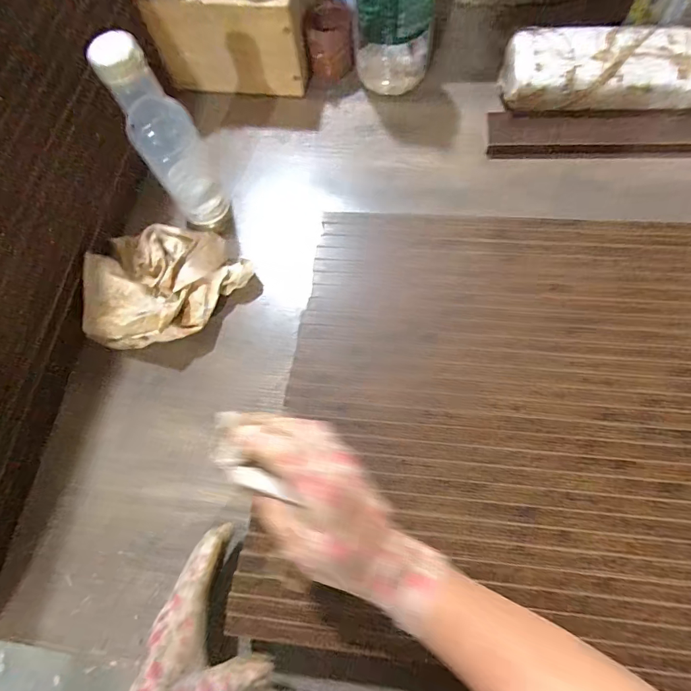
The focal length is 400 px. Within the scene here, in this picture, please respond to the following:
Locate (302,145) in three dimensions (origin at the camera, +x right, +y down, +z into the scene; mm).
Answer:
(-61, -284, 563)

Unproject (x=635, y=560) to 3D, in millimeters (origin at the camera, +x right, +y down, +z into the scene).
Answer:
(236, 175, 323)

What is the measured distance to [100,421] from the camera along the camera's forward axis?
1.466 ft

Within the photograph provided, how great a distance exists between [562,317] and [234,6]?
538 mm

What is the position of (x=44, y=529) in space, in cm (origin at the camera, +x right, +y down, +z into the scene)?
(-32.6, 19.9, 42.9)

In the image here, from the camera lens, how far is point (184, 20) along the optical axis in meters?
0.529

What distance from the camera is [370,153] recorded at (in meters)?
0.549

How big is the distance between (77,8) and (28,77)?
121 mm

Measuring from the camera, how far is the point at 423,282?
0.432 metres

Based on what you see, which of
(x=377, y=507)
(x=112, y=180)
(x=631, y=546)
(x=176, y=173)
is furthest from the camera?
(x=112, y=180)

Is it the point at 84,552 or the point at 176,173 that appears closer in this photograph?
the point at 84,552

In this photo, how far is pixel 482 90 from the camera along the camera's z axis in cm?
55.8

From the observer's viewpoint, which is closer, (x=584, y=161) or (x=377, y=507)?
(x=377, y=507)

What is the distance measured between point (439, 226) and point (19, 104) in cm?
43.8

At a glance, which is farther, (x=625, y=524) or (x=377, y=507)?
(x=625, y=524)

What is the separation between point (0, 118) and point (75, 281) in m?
0.169

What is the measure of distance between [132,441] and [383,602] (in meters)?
0.321

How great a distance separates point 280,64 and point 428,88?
0.702ft

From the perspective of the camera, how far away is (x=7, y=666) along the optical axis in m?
1.183

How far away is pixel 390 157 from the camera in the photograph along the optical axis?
0.546 m

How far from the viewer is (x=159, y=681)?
1.004ft

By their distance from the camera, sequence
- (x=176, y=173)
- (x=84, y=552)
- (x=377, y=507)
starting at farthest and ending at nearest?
(x=176, y=173) > (x=84, y=552) > (x=377, y=507)

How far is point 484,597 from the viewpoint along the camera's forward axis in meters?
0.264
